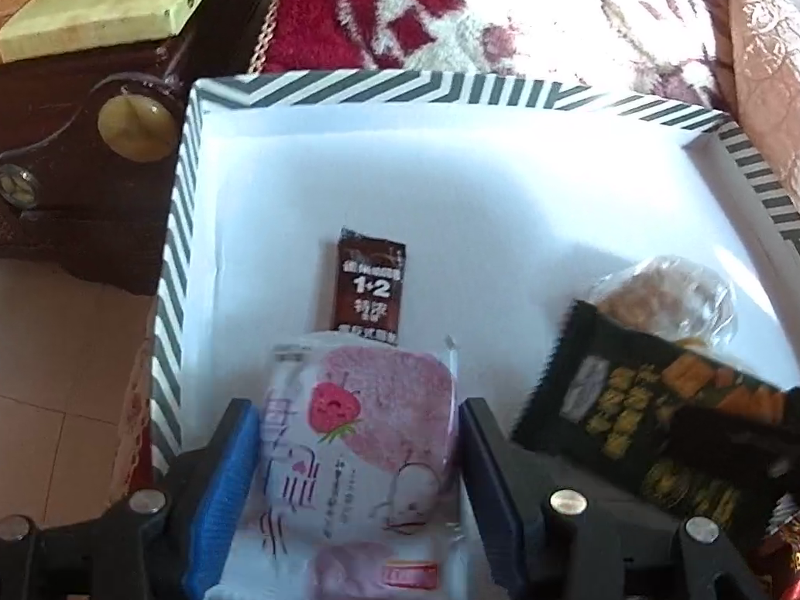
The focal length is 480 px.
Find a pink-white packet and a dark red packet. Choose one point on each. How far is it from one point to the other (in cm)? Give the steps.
Pink-white packet: at (346, 539), depth ≈ 10.2 cm
Dark red packet: at (368, 266), depth ≈ 17.5 cm
Gap in the image plane ≈ 6.8 cm
Depth gap = 17.5 - 10.2 = 7.3 cm
Distance = √(gap in the image plane² + depth gap²) = √(6.8² + 7.3²) = 10.0 cm
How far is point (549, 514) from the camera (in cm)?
7.0
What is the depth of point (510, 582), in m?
0.07
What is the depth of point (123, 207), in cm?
46.6
